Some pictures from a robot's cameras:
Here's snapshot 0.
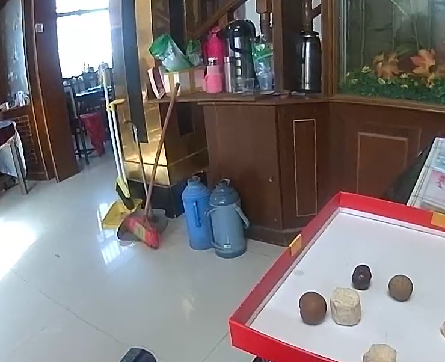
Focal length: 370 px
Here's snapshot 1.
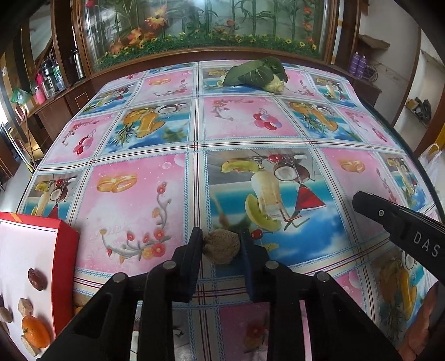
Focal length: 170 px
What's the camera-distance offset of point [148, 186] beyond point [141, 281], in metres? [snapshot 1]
0.09 metres
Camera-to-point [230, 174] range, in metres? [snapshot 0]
1.87 metres
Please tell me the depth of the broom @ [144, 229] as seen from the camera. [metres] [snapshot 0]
2.04 metres
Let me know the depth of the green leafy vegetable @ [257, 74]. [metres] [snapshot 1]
0.28 metres
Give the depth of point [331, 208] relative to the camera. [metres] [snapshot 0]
0.44 metres
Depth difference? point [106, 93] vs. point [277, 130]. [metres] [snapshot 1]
0.11 metres
